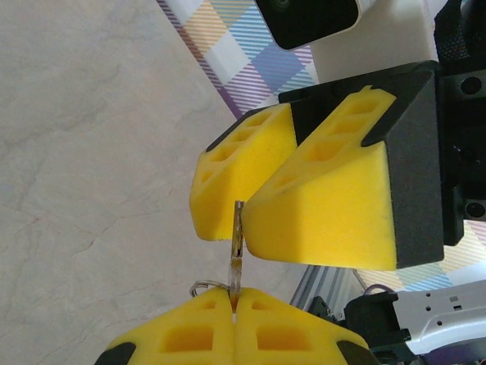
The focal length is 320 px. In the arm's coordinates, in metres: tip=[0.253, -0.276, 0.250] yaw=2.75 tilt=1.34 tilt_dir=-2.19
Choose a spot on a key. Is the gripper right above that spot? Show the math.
Key: at (237, 244)
Where the gripper would land: (234, 307)
Error right in the image ≈ -0.008 m
Error up in the image ≈ 0.013 m
Image right, in the arm's axes = (cos(yaw), sin(yaw)) = (cos(2.75), sin(2.75)) = (-0.924, 0.382)
Image up, in the arm's axes = (-sin(yaw), cos(yaw)) = (-0.382, -0.924)
Move = error right × image right + error up × image up = -0.008 × (-0.924, 0.382) + 0.013 × (-0.382, -0.924) = (0.002, -0.015) m
Target = tip + move = (0.253, -0.276) + (0.002, -0.015) = (0.255, -0.291) m
Length of the move = √(0.002² + (-0.015)²) = 0.015 m
Lined up (within 0.02 m)? 0.015 < 0.02, so yes
